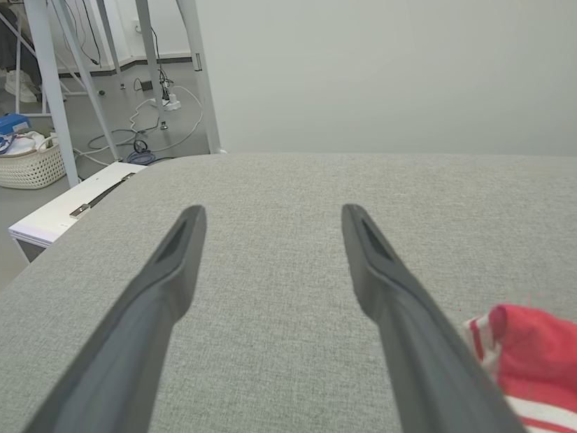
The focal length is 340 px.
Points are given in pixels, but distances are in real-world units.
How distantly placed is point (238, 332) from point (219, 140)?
23.79 inches

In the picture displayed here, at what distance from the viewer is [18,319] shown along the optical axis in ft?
0.89

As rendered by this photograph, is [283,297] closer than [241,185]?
Yes

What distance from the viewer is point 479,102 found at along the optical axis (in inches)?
24.21

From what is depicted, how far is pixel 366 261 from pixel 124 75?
3.19m

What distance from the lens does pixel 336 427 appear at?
0.20 meters

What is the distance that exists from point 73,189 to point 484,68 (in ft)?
3.12

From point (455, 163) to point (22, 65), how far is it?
267.0 cm

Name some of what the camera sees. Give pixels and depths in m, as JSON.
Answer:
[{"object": "basket", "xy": [22, 159], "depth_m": 1.153}]

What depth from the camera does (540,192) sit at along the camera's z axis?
349mm

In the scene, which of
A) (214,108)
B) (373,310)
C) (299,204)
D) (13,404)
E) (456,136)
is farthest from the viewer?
(214,108)

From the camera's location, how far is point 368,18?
564 millimetres

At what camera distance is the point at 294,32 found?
0.60 meters

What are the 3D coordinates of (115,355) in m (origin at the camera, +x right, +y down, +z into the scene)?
(-0.031, 0.025, 0.061)

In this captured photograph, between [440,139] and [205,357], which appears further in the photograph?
[440,139]

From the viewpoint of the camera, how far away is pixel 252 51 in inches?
24.87

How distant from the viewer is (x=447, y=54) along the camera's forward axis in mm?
578

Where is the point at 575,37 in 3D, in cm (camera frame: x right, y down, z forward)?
(44.9, -27.9, 52.8)
